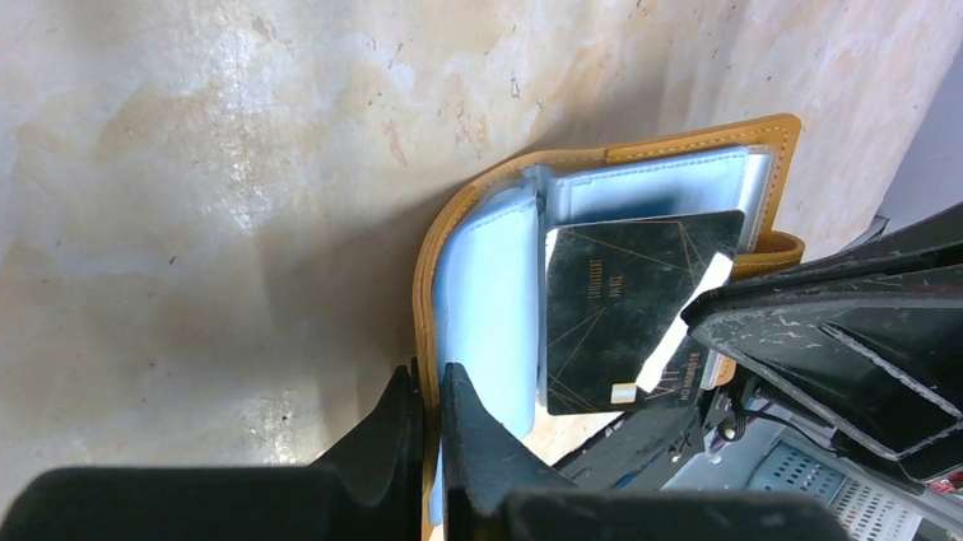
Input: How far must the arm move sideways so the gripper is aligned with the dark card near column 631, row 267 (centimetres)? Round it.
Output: right by 6
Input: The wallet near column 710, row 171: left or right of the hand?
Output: right
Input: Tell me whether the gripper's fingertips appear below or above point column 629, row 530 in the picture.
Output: above
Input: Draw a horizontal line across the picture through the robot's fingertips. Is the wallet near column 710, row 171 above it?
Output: yes
